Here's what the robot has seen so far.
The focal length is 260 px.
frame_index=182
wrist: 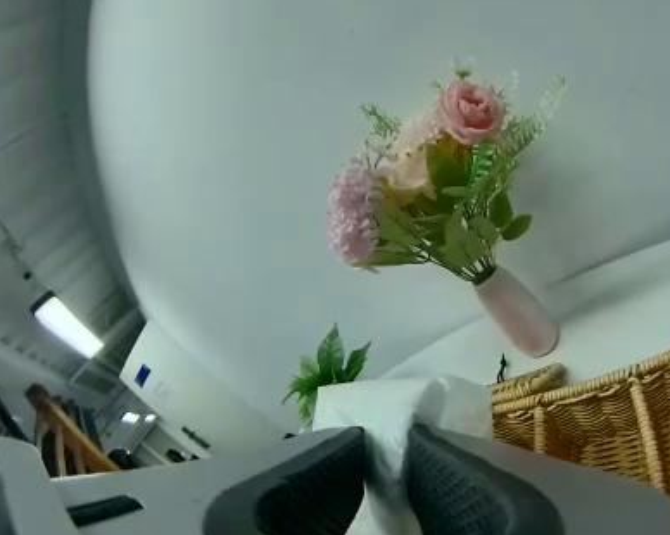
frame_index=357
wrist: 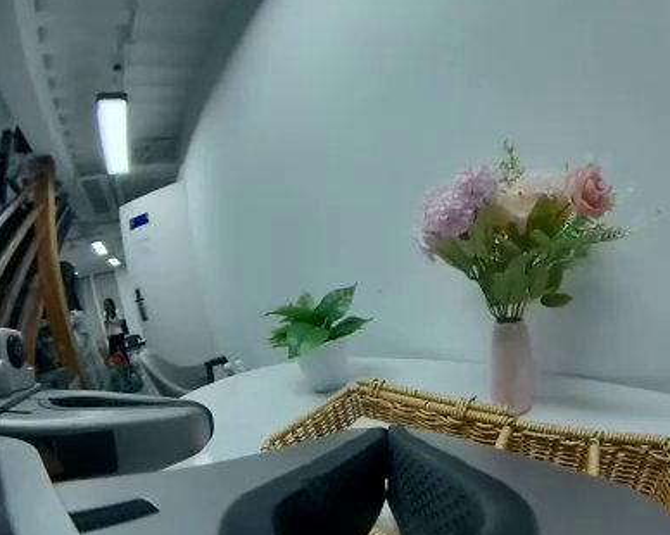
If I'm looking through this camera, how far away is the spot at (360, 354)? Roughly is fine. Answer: Roughly 27 inches.
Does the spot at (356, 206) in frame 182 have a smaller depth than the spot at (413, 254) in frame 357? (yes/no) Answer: Yes.
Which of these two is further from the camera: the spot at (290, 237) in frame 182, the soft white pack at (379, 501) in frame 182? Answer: The spot at (290, 237) in frame 182.
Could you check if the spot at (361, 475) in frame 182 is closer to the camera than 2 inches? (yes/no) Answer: No.
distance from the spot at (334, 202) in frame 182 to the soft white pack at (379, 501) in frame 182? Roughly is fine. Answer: Roughly 8 inches.
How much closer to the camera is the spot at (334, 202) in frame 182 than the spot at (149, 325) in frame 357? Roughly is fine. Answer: 93 inches.
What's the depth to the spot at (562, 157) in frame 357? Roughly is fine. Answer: Roughly 11 inches.
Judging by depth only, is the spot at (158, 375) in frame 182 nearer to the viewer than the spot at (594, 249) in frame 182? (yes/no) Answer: No.
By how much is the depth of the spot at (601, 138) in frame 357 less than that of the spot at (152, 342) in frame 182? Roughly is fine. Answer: 85 inches.
